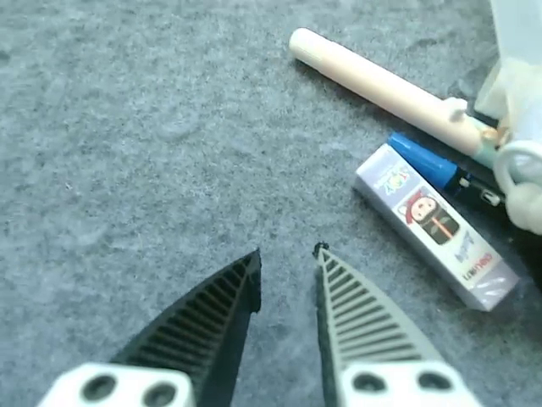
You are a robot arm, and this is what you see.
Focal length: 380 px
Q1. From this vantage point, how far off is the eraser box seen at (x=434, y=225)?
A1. The eraser box seen at (x=434, y=225) sits about 12.6 centimeters away.

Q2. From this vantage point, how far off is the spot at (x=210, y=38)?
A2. The spot at (x=210, y=38) sits about 16.2 centimeters away.

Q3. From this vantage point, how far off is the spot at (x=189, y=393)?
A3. The spot at (x=189, y=393) sits about 7.0 centimeters away.

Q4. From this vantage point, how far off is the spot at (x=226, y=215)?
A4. The spot at (x=226, y=215) sits about 14.8 centimeters away.

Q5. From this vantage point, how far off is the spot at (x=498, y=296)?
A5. The spot at (x=498, y=296) sits about 12.0 centimeters away.

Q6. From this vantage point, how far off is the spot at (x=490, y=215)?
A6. The spot at (x=490, y=215) sits about 13.6 centimeters away.

